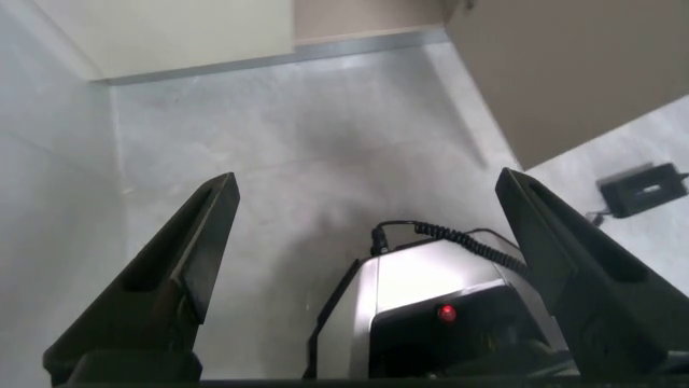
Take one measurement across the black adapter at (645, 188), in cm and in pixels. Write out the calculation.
Physical size ≈ 9.4 cm
Edges: (640, 172), (652, 207)
Size in the image = √((652 - 640)² + (207 - 172)²) = 37 px
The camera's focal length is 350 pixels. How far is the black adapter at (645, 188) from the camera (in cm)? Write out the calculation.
Distance = focal length × physical size / size in the image = 350 × 9.4 / 37 = 88.9 cm
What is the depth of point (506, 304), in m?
0.574
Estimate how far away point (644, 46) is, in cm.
47.1
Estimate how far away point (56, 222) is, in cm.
54.2
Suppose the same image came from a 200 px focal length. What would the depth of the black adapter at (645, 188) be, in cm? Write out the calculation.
Distance = focal length × physical size / size in the image = 200 × 9.4 / 37 = 50.8 cm
